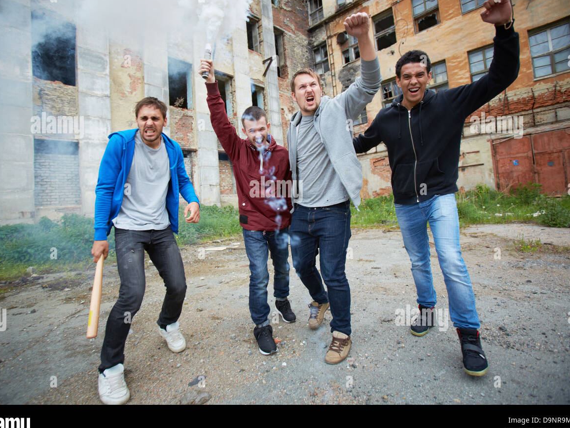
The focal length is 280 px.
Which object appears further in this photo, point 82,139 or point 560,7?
point 560,7

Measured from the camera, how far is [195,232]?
855 cm

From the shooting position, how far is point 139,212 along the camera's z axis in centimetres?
221

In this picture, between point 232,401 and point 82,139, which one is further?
point 82,139

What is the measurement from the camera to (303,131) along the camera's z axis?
244 cm

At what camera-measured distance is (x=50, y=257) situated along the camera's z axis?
19.9 feet

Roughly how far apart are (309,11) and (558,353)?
21.7 m

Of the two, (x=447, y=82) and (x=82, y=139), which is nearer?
(x=82, y=139)

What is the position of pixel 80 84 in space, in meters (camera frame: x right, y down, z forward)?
(-6.85, -4.31, 8.98)

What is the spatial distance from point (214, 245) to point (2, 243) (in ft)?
16.0

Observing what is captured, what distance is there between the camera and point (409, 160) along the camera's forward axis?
233 centimetres

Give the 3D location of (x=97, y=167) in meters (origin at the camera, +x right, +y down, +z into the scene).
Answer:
(-6.36, -1.59, 9.14)

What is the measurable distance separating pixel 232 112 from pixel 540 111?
12966mm

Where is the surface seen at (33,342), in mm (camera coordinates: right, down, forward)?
(-2533, 1294, 2707)

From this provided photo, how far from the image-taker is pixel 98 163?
8904mm

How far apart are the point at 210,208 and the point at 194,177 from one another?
1614 millimetres

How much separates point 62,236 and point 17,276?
5.39 feet

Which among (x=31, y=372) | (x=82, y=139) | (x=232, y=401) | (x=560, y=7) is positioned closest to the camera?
(x=232, y=401)

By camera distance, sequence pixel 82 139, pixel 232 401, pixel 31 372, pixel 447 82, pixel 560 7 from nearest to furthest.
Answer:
pixel 232 401 → pixel 31 372 → pixel 82 139 → pixel 560 7 → pixel 447 82

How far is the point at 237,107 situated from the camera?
13.5 meters

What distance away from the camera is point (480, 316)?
105 inches

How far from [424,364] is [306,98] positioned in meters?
2.22

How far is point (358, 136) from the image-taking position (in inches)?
105
